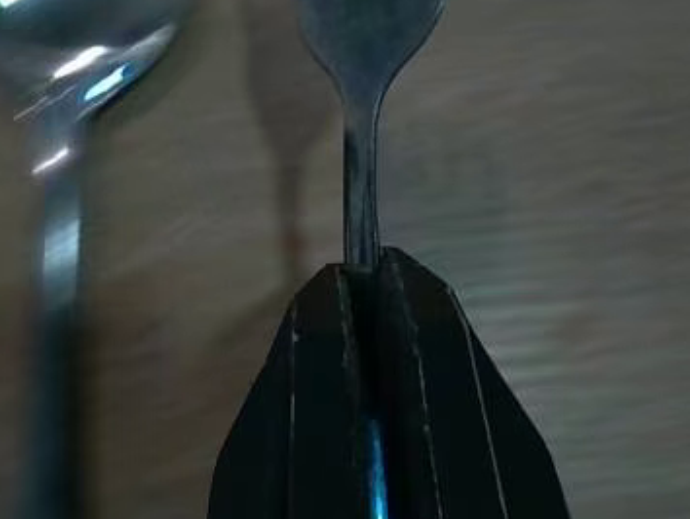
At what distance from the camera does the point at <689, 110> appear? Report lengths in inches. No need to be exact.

6

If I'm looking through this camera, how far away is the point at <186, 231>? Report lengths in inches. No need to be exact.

5

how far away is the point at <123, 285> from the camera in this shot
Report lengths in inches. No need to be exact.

5

